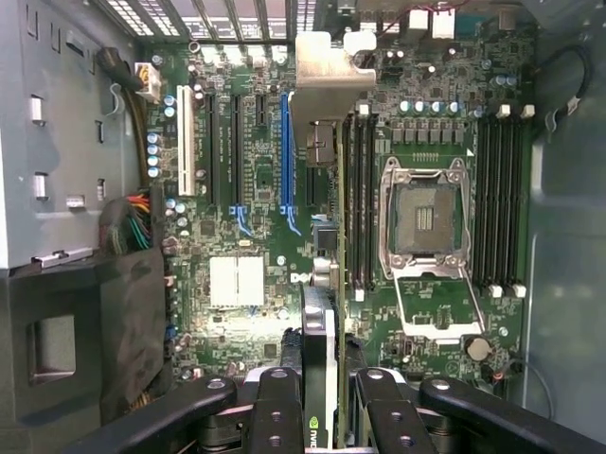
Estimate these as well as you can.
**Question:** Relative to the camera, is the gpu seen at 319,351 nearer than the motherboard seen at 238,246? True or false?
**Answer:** true

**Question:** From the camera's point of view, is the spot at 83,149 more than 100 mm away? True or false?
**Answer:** true

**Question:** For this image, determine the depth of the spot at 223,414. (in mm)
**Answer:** about 93 mm

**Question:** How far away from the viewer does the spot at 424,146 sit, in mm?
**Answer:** about 311 mm

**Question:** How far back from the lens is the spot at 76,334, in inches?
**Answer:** about 7 in

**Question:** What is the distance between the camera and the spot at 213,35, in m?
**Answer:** about 0.29 m

